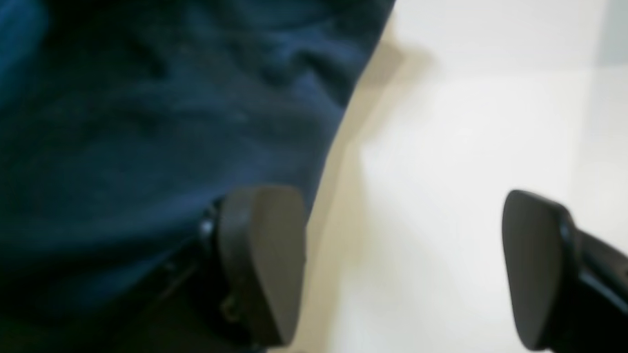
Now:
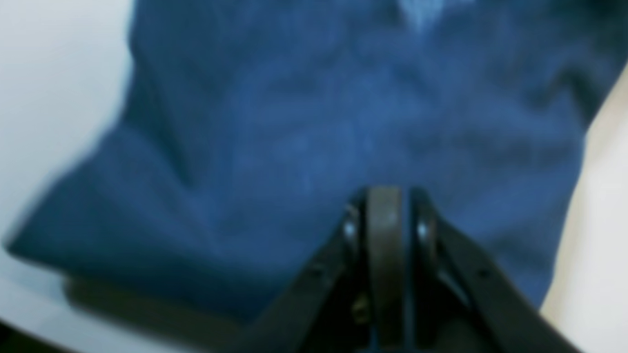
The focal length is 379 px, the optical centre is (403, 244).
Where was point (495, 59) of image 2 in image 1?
[268, 41]
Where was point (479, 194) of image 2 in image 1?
[256, 165]
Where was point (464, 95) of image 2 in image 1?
[237, 74]
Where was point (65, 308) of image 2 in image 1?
out of view
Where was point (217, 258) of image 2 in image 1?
out of view
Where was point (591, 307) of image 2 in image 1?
[375, 260]
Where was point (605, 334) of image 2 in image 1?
[389, 282]
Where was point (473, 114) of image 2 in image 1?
[247, 91]
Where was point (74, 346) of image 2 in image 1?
out of view
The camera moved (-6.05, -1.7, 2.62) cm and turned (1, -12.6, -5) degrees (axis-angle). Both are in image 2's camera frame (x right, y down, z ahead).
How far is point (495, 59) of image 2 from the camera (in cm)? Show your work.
In image 1: (268, 41)
Lens distortion: small
With the camera's turn undone = (268, 41) rotated by (-1, 12.6, 5) degrees = (374, 52)
Disparity in x = 374 - 495 = -121 px
Pixels from centre = 374 - 403 = -29 px
Depth = (focal length * move right - pixels from centre * move ahead) / disparity = (379 * (-6.05) - (-29) * 2.62) / (-121) = (-2292.95 - (-75.98)) / (-121) = -2216.97 / (-121) = 18.3 cm
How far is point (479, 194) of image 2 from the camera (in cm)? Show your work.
In image 1: (256, 165)
Lens distortion: small
With the camera's turn undone = (256, 165) rotated by (-1, 12.6, 5) degrees = (352, 168)
Disparity in x = 352 - 479 = -127 px
Pixels from centre = 352 - 403 = -51 px
Depth = (focal length * move right - pixels from centre * move ahead) / disparity = (379 * (-6.05) - (-51) * 2.62) / (-127) = (-2292.95 - (-133.62)) / (-127) = -2159.33 / (-127) = 17.0 cm
